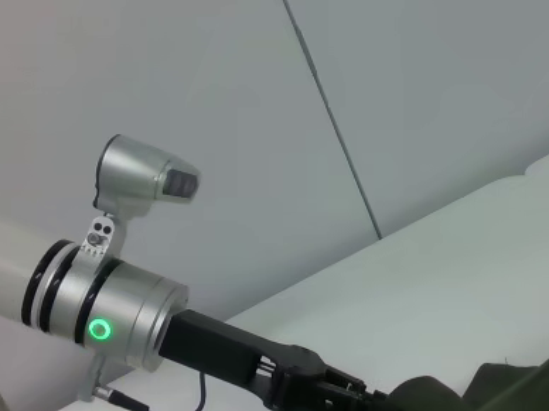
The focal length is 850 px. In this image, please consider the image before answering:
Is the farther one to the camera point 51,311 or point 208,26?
point 208,26

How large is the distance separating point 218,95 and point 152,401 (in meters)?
0.287

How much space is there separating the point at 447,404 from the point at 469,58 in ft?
1.468

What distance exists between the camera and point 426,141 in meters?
0.887

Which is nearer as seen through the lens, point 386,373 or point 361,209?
point 386,373

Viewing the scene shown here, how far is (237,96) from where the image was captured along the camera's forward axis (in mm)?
827

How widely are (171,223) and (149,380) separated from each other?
0.487ft

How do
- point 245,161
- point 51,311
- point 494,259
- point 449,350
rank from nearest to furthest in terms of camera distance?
point 51,311, point 449,350, point 494,259, point 245,161

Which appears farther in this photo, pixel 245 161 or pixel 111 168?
pixel 245 161

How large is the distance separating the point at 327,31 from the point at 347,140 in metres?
0.112

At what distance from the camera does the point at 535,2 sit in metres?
0.876

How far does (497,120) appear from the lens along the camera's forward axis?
2.953 ft

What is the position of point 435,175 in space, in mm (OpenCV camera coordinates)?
(170, -31, 899)

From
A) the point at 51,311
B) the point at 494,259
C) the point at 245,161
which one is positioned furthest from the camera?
the point at 245,161

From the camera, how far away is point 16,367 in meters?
0.844

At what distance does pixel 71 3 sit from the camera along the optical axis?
76.9cm

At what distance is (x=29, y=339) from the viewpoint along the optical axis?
2.757ft

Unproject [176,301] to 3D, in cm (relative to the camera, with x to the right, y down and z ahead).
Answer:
(-5.9, 5.8, 52.8)

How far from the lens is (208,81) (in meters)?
0.816

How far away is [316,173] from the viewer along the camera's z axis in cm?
86.6

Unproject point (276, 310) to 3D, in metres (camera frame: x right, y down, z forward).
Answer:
(0.002, 0.101, 0.833)

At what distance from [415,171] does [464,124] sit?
7.3cm

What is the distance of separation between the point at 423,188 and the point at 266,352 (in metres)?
0.426
